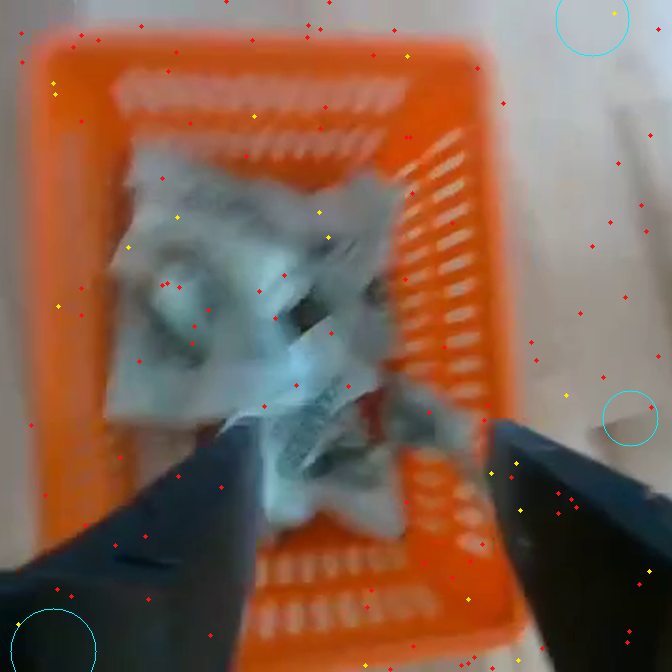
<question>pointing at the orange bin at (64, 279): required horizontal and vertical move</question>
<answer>left: 2.8 inches; up: 0.7 inches</answer>
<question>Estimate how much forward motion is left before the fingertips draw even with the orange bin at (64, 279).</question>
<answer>~1.8 inches</answer>
